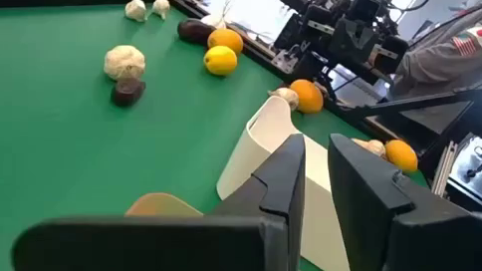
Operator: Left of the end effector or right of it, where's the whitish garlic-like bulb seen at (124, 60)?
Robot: Left
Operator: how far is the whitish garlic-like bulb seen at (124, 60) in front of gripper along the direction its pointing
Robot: 26.8 centimetres
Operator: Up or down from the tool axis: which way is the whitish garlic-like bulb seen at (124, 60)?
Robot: Down
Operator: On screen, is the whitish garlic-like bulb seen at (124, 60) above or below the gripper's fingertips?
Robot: Above
